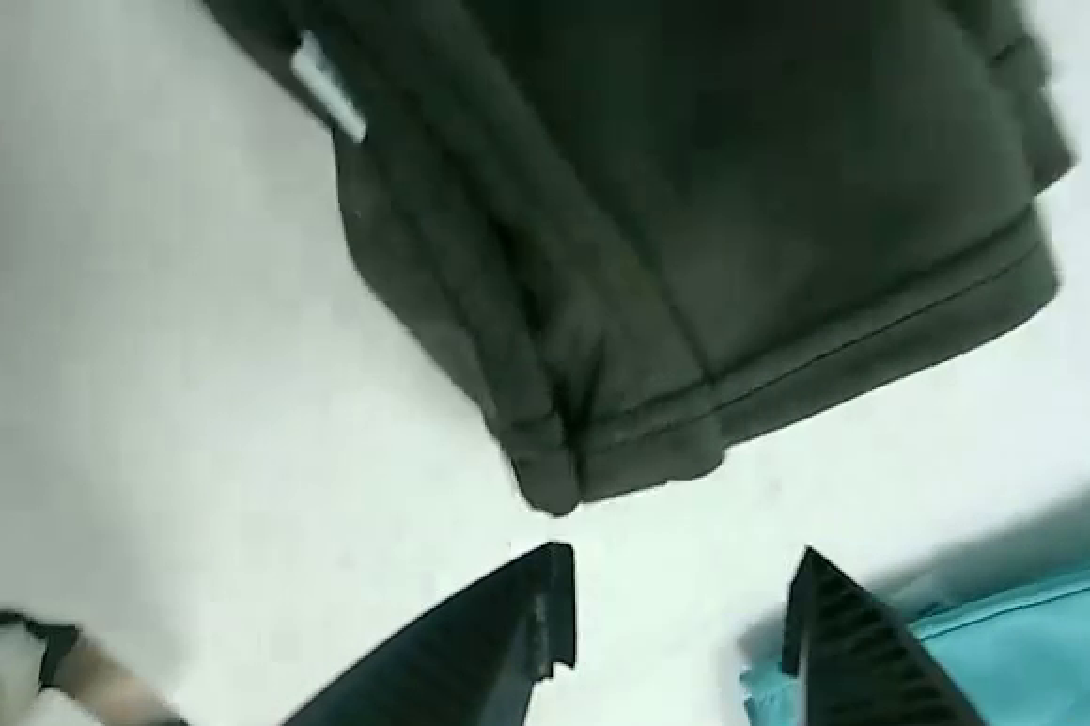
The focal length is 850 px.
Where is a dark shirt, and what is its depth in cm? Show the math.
Pixel: (694, 245)
Edge pixels: (352, 258), (1051, 258)
Apparent size = 1051 - 352 = 699 px
True size ≈ 15.1 cm
Distance from the camera = focal length · true size / apparent size = 850 · 15.1 / 699 = 18.4 cm
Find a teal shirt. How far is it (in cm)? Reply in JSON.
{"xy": [1013, 659], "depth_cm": 21.6}
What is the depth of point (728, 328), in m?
0.188
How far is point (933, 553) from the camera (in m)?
0.219
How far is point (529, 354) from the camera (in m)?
0.186
